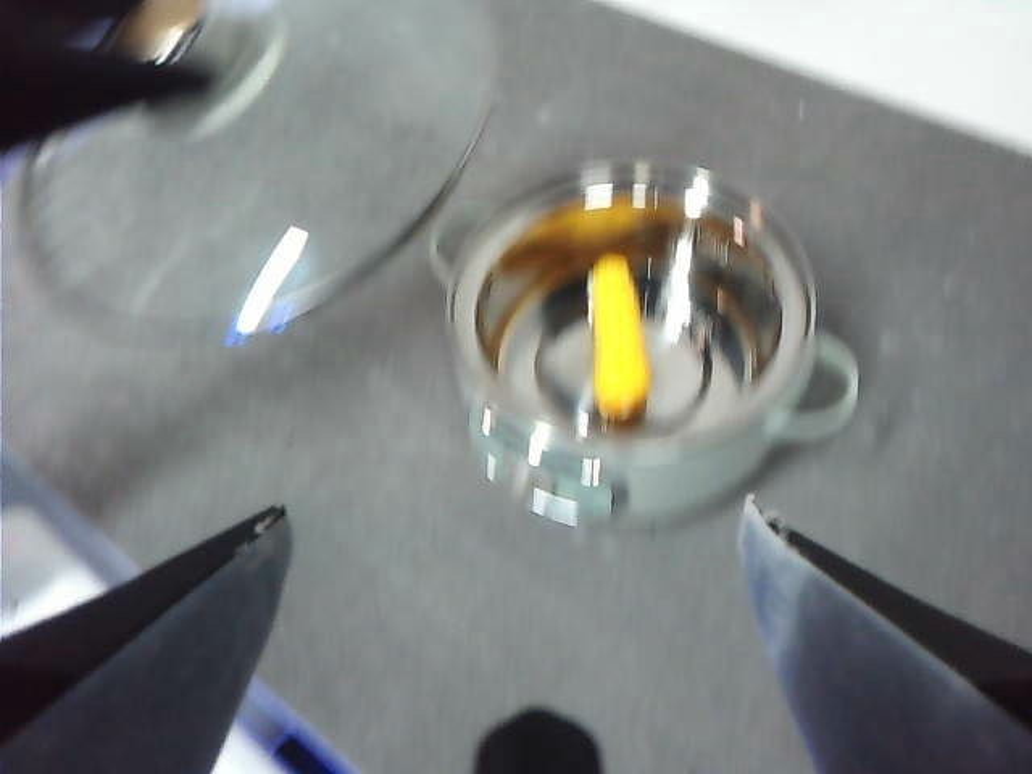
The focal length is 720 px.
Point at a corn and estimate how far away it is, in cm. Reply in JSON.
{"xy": [618, 336], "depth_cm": 53.8}
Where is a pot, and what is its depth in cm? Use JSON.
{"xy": [644, 389], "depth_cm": 52.7}
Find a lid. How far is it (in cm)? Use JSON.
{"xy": [258, 176], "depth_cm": 75.9}
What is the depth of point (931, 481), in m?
0.54
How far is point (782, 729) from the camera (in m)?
0.46
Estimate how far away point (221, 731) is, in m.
0.10
